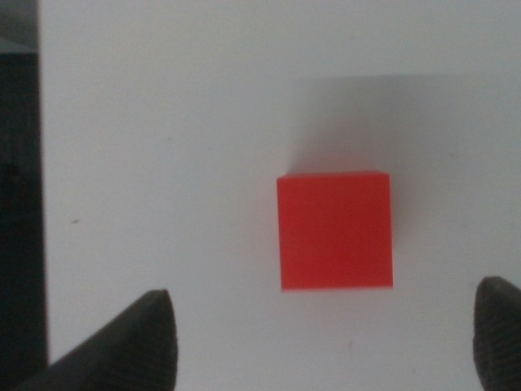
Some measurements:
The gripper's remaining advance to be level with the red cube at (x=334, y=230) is 3 inches.
